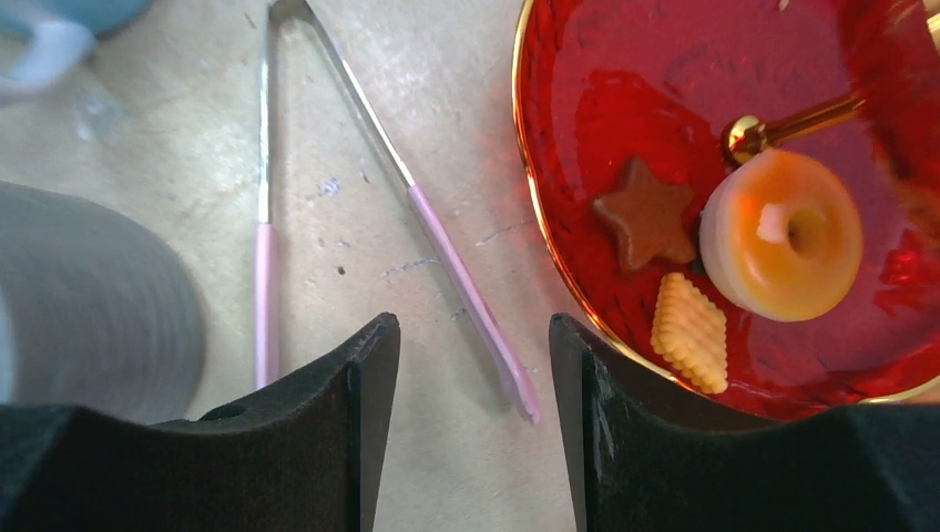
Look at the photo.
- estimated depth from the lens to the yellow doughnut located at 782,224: 181 mm
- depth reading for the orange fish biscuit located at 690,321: 184 mm
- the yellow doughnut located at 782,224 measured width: 66 mm
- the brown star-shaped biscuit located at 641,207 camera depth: 195 mm
